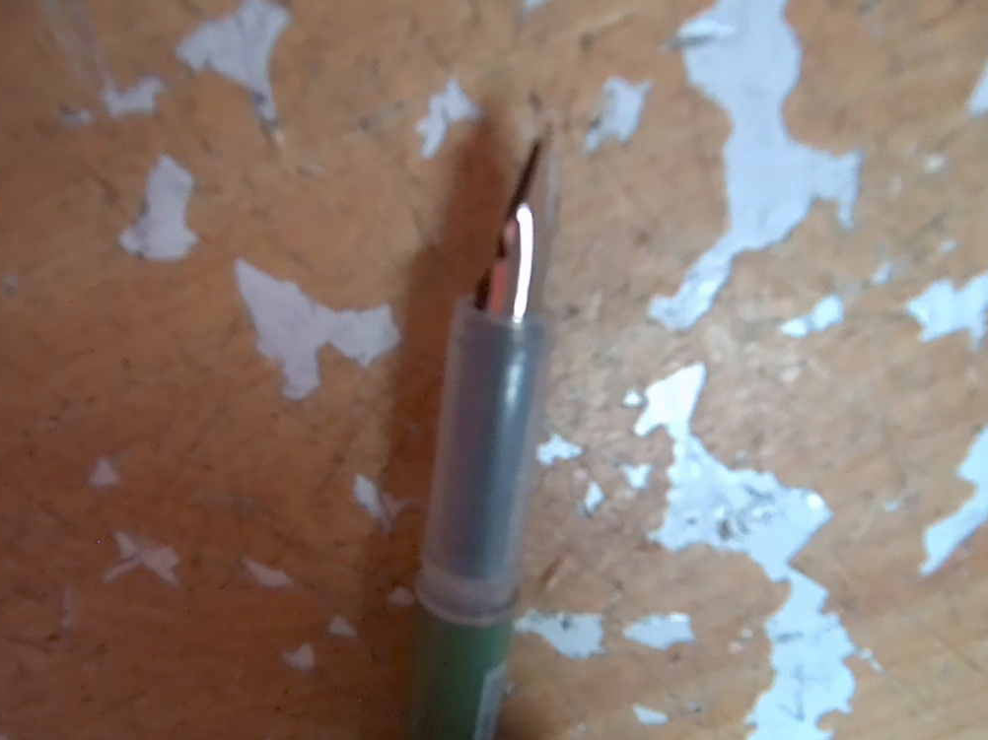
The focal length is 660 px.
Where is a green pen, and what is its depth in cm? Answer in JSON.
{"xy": [467, 606], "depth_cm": 7.5}
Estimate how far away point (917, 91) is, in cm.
6.5
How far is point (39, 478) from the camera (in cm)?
7.0
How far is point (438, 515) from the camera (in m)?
0.073
